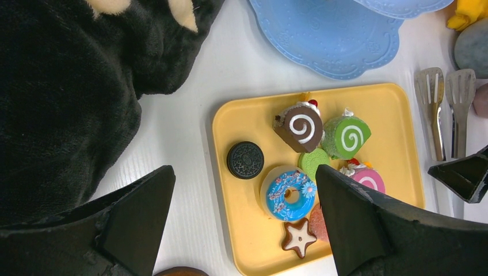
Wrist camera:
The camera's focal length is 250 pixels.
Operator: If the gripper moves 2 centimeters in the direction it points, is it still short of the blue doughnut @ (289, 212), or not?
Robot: Yes
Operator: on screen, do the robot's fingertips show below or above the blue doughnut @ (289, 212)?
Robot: Above
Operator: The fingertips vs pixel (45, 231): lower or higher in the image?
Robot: Higher
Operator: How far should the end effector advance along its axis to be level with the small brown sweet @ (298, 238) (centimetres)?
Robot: 2.3 centimeters
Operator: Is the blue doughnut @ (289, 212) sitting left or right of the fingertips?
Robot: Right
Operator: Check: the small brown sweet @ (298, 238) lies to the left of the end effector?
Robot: No
